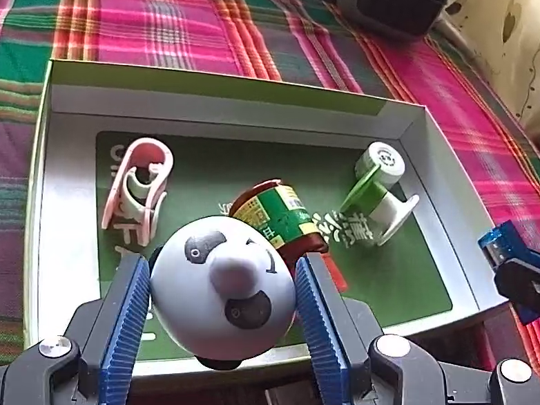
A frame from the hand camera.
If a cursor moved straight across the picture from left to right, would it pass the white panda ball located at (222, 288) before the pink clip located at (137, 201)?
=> no
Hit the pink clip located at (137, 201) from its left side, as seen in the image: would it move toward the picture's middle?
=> yes
